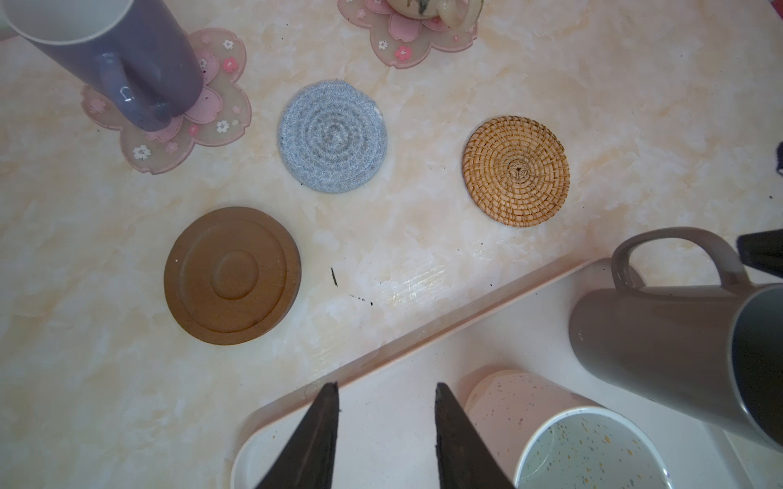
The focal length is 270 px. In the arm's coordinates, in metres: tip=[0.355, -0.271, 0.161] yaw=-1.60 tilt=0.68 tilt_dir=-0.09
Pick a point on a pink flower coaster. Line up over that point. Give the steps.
Pink flower coaster: pixel (212, 122)
Going straight down, the gripper lands at: (374, 339)
Gap right in the image ≈ -0.155 m
Gap up in the image ≈ 0.189 m
Image right, in the arm's axes = (cos(yaw), sin(yaw)) = (cos(-1.60), sin(-1.60)) = (-0.029, -1.000)
Image up, in the arm's axes = (-sin(yaw), cos(yaw)) = (1.000, -0.029)
Move = gap right × image right + gap up × image up = -0.155 × (-0.029, -1.000) + 0.189 × (1.000, -0.029) = (0.193, 0.150) m
New position = tip + move = (0.355, -0.271) + (0.193, 0.150) = (0.548, -0.121) m
Length of the move = √(0.193² + 0.150²) = 0.244 m
Already lined up (within 0.02 m)? 0.244 ≥ 0.02, so no
